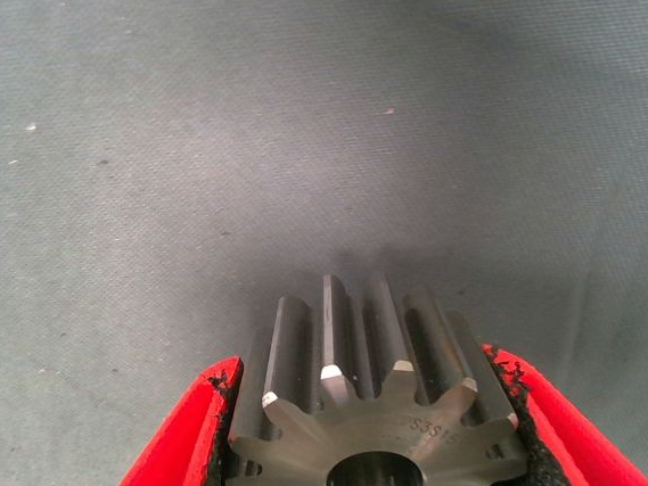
### Report the point-to-point distance between the spot at pixel (449,458) and the coarse-toothed larger gear at (379,436).
1.2 cm

### In this picture, how far from the camera is the coarse-toothed larger gear at (379,436)?
Options: 12.0 cm | 6.6 cm
6.6 cm

### Taking the spot at pixel (449,458) as the closer one, how much farther is the spot at pixel (103,175)?
Options: 3.7 cm | 2.2 cm
2.2 cm

